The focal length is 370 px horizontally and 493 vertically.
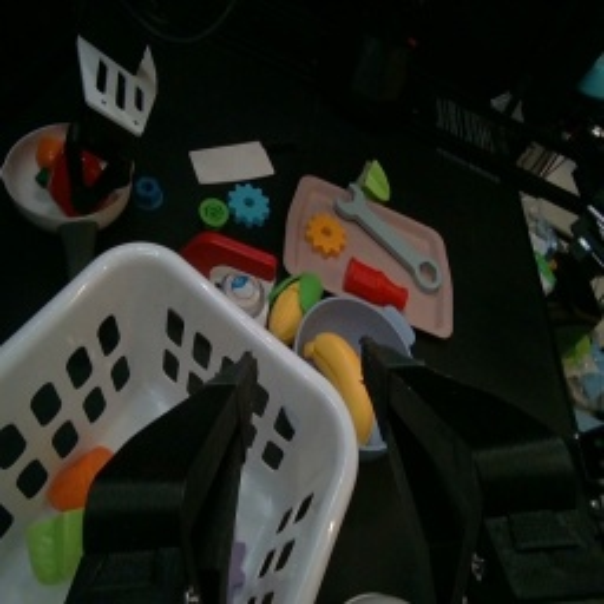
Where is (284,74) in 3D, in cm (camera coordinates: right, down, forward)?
(-3.4, -31.3, 66.7)

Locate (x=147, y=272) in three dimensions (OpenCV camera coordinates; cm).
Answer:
(-11.2, -1.7, 26.5)

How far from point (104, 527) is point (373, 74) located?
2.224 ft

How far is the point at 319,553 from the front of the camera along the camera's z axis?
0.206m

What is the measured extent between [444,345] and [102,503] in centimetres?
45.6

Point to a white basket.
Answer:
[133,428]

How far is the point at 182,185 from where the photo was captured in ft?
1.572

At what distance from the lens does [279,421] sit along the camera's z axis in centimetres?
28.3

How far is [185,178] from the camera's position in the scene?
486mm

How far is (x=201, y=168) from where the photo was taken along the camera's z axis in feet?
1.641

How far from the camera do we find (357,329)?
39.3 centimetres

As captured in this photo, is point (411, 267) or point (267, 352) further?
point (411, 267)

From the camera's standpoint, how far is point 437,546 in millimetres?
100

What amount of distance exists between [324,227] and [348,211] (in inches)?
1.74

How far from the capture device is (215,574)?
97 mm

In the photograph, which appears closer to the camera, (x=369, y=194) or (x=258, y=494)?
(x=258, y=494)

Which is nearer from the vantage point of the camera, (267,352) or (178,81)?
(267,352)

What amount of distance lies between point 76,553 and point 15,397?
0.084m
